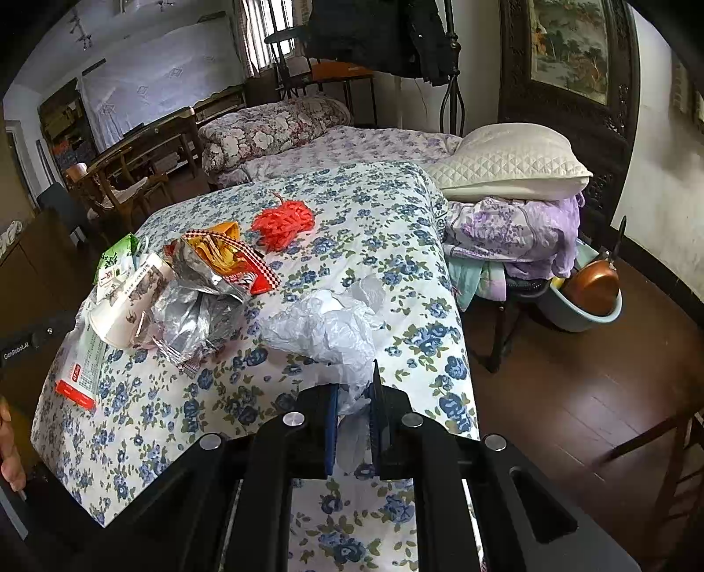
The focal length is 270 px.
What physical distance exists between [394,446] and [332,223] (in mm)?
239

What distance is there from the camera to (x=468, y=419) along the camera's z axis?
13.0cm

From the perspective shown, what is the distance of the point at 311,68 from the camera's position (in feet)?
4.236

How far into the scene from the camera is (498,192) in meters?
0.416

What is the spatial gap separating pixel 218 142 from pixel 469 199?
116.5cm

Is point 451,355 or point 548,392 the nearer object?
point 451,355

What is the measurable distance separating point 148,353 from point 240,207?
0.763 feet

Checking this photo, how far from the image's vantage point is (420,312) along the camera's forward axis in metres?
0.180

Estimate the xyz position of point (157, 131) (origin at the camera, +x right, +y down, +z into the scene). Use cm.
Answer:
(-132.7, -114.1, 120.4)

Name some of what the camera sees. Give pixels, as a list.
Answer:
- crumpled clear plastic bag [326,330]

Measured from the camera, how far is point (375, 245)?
234mm

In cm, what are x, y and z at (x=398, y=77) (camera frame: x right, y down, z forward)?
(24.5, -119.4, 107.7)

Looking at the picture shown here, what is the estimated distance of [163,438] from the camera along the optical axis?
13.4cm

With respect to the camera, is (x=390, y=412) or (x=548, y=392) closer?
(x=390, y=412)

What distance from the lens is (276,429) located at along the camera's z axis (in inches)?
2.81

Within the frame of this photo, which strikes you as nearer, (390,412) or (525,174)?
(390,412)

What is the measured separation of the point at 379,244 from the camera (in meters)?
0.235

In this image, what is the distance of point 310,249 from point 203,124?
351.2 cm
